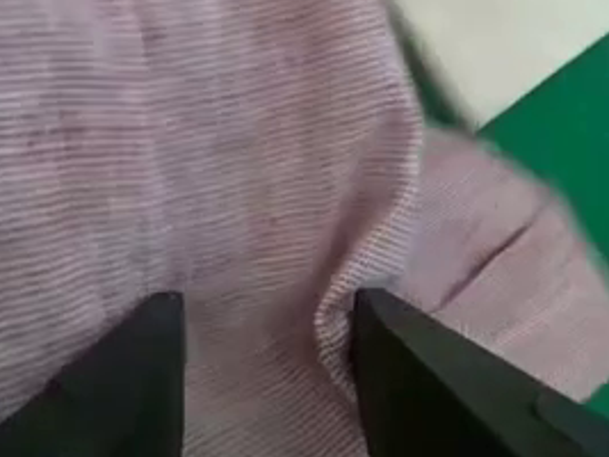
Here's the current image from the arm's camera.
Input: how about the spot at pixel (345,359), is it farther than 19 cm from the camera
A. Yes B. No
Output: B. No
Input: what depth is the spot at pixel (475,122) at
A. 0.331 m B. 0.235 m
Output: B. 0.235 m
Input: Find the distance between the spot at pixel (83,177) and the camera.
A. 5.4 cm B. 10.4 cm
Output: B. 10.4 cm
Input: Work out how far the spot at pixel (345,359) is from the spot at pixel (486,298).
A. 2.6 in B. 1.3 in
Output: B. 1.3 in
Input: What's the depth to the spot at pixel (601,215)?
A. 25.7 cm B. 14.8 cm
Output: A. 25.7 cm
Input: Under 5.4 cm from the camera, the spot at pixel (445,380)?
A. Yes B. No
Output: B. No
